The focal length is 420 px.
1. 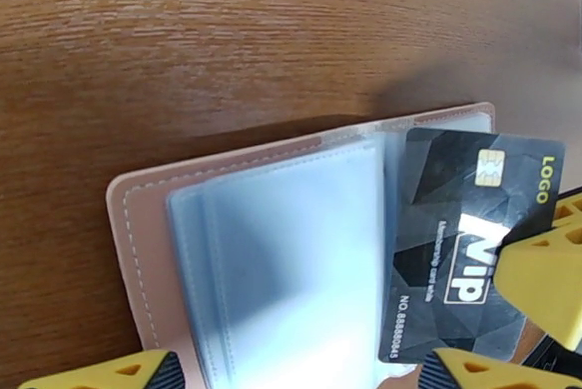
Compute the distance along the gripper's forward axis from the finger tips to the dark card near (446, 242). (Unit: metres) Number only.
0.039

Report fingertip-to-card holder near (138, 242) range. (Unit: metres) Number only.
0.050

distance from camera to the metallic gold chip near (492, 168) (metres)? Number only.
0.115

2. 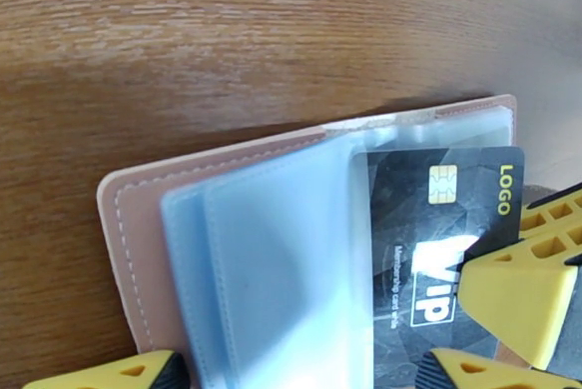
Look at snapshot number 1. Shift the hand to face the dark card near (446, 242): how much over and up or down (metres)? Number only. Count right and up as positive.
[0.041, 0.006]

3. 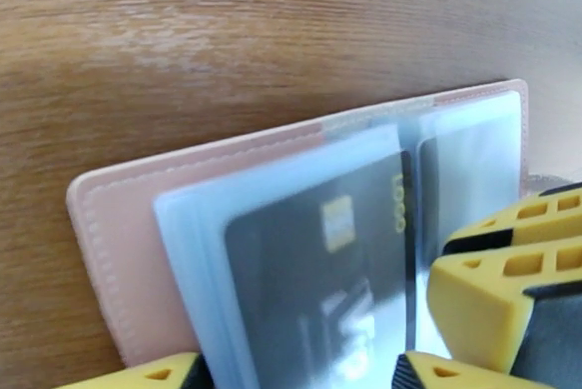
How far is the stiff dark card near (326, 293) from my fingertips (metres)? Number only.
0.019

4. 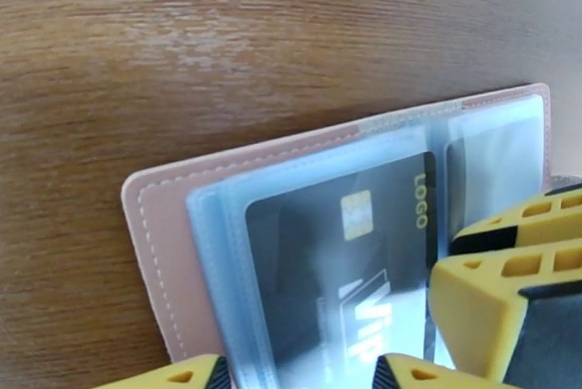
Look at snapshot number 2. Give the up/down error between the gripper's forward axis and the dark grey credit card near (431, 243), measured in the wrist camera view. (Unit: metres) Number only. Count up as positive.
0.009

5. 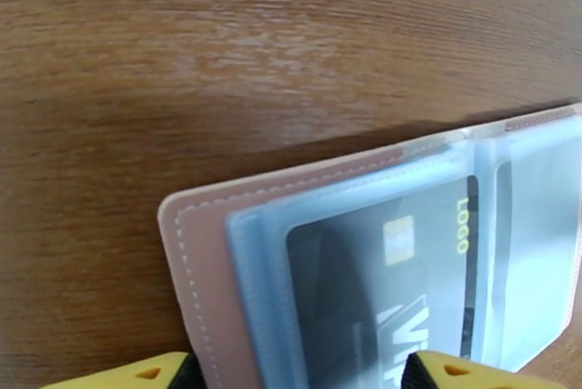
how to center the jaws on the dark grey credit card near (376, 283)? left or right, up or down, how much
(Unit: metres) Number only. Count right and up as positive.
[0.015, 0.010]

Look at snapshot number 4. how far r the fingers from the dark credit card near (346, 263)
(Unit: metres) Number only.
0.028

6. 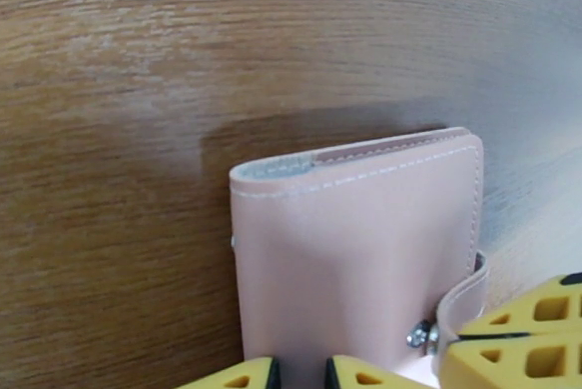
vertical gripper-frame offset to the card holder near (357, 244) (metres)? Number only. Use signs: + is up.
0.030

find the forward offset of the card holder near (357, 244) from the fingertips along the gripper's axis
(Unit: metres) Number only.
0.009

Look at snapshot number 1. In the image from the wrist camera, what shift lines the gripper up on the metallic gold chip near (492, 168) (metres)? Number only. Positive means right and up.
[0.053, 0.029]

